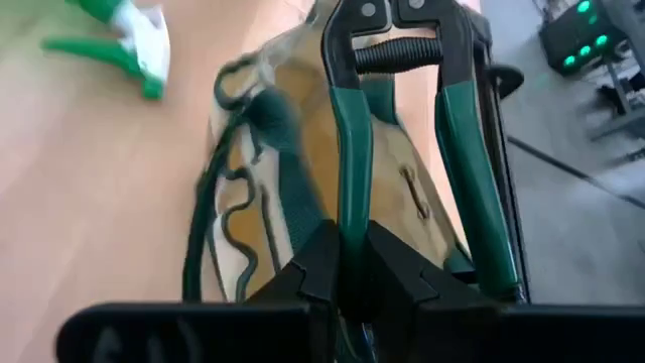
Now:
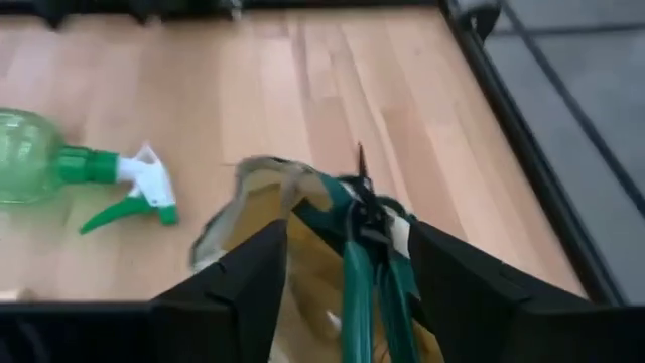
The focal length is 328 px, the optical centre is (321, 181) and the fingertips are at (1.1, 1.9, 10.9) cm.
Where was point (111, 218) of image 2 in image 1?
[88, 53]
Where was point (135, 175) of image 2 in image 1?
[134, 29]
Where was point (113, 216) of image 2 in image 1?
[92, 52]
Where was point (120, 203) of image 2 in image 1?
[106, 43]
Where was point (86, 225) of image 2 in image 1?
[54, 42]
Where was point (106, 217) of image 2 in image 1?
[83, 48]
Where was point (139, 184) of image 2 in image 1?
[135, 39]
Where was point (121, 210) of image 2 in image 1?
[104, 51]
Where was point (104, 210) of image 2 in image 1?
[83, 40]
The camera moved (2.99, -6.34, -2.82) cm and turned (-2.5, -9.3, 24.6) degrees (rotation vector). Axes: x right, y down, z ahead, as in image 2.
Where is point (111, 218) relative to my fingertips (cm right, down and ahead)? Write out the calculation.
Same point in image 1: (88, 53)
Lens distortion: small
Without the rotation = (88, 53) rotated by (2.5, 9.3, -24.6) degrees = (127, 140)
Shift in y = 140 - 218 = -78 px
Pixels from centre = 140 - 181 = -41 px
Depth = (focal length * move down - pixels from centre * move ahead) / shift = (328 * (-6.34) - (-41) * (-2.82)) / (-78) = (-2079.52 - 115.62) / (-78) = -2195.14 / (-78) = 28.1 cm
Right of the camera = (x - centre x) * depth / focal length = (111 - 321) * 28.1 / 328 = -18.0 cm
Down from the camera = (y - centre y) * depth / focal length = (218 - 181) * 28.1 / 328 = 3.2 cm
From the fingertips = (right, down, depth) - fingertips = (-18.0, 3.2, 28.1) - (1.1, 1.9, 10.9) = (-19.1, 1.3, 17.2) cm
Would closing now pinch that exact spot? no
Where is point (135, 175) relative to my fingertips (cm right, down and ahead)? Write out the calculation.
Same point in image 1: (134, 29)
Lens distortion: small
Without the rotation = (134, 29) rotated by (2.5, 9.3, -24.6) degrees = (151, 101)
Shift in y = 101 - 175 = -74 px
Pixels from centre = 101 - 181 = -80 px
Depth = (focal length * move down - pixels from centre * move ahead) / shift = (328 * (-6.34) - (-80) * (-2.82)) / (-74) = (-2079.52 - 225.6) / (-74) = -2305.12 / (-74) = 31.2 cm
Right of the camera = (x - centre x) * depth / focal length = (135 - 321) * 31.2 / 328 = -17.7 cm
Down from the camera = (y - centre y) * depth / focal length = (175 - 181) * 31.2 / 328 = -0.6 cm
From the fingertips = (right, down, depth) - fingertips = (-17.7, -0.6, 31.2) - (1.1, 1.9, 10.9) = (-18.8, -2.5, 20.3) cm
Would closing now pinch that exact spot? no
